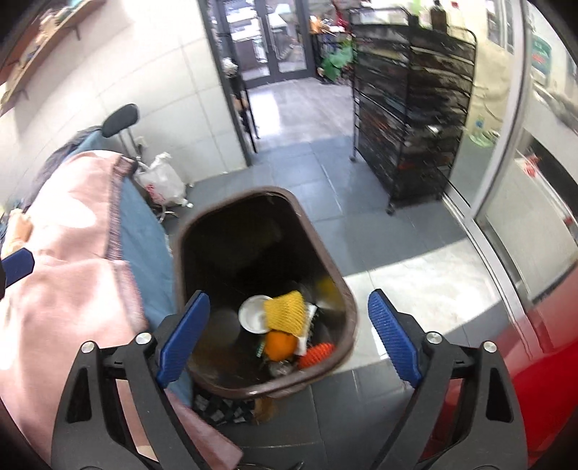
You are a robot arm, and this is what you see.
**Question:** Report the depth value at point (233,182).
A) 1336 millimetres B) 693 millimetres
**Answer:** A)

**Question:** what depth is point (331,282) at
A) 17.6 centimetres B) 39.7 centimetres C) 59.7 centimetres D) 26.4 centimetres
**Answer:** D)

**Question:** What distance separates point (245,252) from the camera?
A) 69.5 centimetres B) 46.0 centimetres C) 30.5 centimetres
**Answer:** B)

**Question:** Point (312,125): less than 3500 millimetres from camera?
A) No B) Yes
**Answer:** B)

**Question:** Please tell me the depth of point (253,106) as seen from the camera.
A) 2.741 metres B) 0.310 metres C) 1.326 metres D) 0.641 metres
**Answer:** A)

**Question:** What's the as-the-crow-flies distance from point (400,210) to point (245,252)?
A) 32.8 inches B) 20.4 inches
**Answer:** A)

